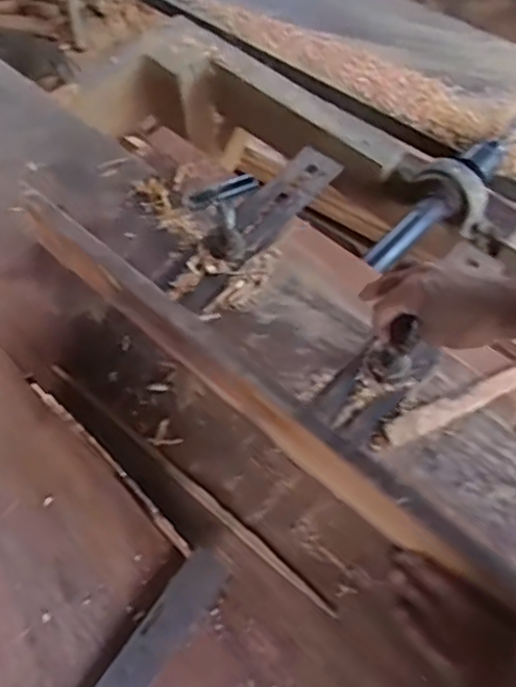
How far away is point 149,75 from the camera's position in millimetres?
1104

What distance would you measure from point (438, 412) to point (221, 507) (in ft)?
0.804

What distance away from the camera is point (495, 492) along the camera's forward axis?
0.679 meters

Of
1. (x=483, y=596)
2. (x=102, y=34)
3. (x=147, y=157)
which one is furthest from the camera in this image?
(x=102, y=34)

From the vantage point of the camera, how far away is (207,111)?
119.3 centimetres

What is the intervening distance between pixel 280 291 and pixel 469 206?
33.6cm

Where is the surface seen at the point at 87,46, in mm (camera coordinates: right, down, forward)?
(-629, -1098, 2285)

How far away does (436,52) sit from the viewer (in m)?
1.148

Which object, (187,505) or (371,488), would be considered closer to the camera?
(371,488)

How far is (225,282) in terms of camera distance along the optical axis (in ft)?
2.607

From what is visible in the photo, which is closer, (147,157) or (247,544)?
(247,544)

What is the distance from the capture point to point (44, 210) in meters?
0.738

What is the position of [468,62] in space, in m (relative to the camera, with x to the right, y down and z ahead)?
(0.359, -0.481, 1.112)

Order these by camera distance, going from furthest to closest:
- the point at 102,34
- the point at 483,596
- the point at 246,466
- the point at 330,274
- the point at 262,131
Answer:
the point at 102,34, the point at 262,131, the point at 330,274, the point at 246,466, the point at 483,596

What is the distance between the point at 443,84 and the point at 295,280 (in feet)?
1.804

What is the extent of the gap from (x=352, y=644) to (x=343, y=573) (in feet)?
0.191

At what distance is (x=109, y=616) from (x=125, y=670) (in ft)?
0.155

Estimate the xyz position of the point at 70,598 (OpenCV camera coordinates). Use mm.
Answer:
(-177, 237, 630)

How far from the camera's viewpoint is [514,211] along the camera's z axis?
93.4 cm

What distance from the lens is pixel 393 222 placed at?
41.33 inches

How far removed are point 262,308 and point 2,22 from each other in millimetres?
2197

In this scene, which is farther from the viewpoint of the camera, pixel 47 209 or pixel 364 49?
pixel 364 49

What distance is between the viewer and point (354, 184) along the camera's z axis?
3.517 feet
